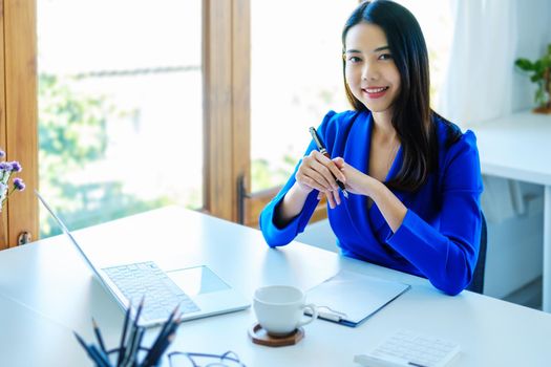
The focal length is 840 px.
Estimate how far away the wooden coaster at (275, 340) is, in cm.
138.6
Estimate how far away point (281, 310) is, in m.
1.39
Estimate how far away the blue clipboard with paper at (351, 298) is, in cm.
158.4
